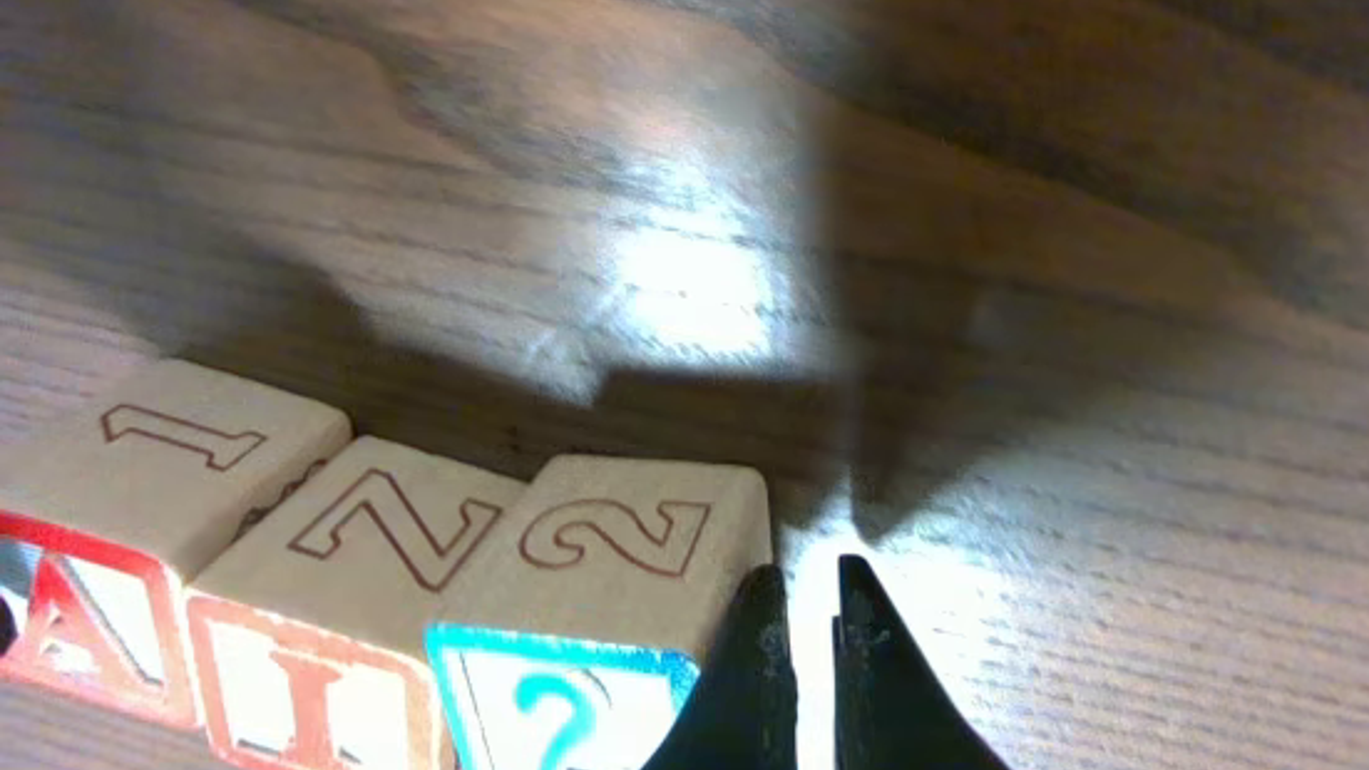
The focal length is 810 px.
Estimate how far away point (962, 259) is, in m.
0.085
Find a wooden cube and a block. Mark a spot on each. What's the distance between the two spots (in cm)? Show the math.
Wooden cube: pixel (316, 599), depth ≈ 8.9 cm
Block: pixel (135, 485), depth ≈ 9.4 cm
Gap in the image plane ≈ 2.7 cm
Depth gap = 9.4 - 8.9 = 0.5 cm
Straight-line distance = √(gap in the image plane² + depth gap²) = √(2.7² + 0.5²) = 2.7 cm
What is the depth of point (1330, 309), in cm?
8.0
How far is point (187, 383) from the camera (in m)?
0.108
